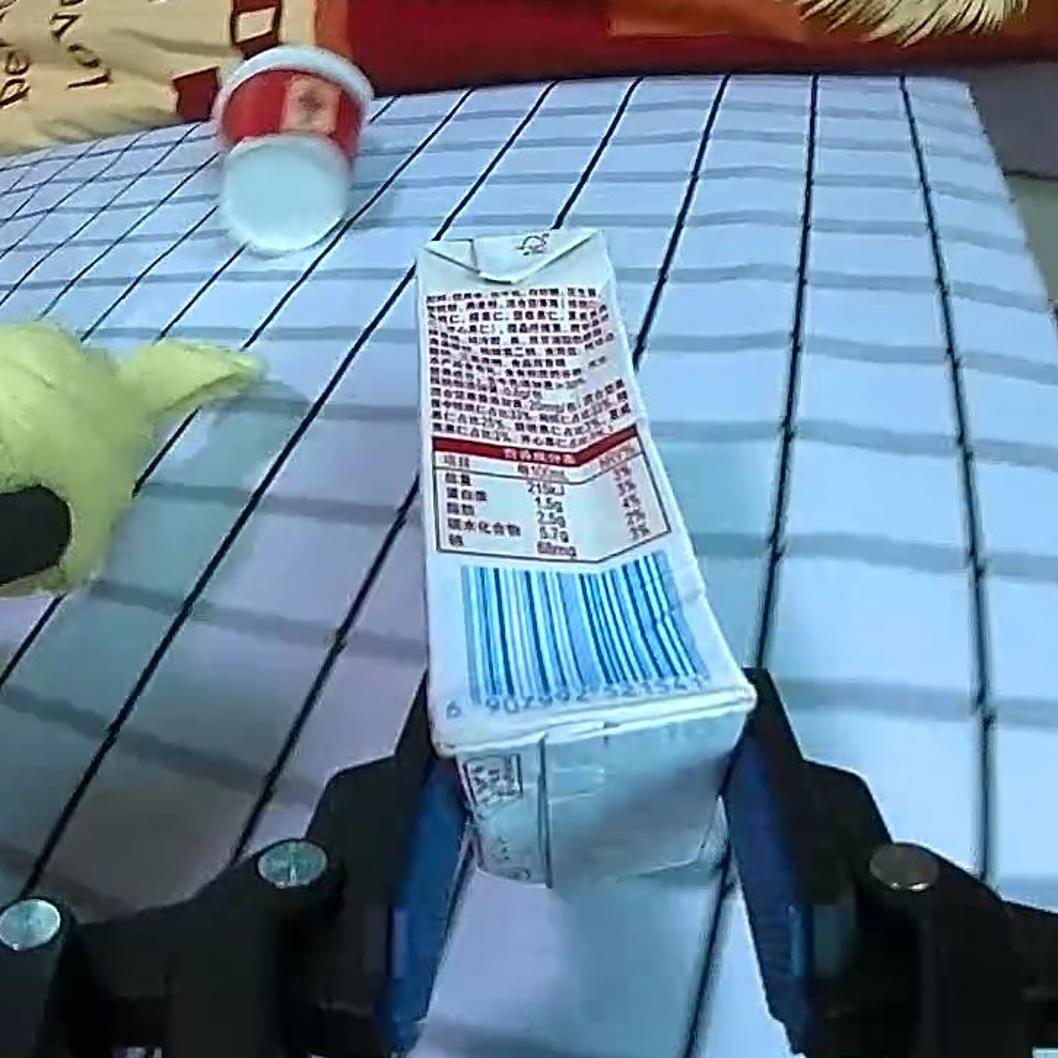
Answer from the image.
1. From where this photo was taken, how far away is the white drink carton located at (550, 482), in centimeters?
12.5 cm
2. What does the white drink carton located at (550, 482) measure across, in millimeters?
35 mm
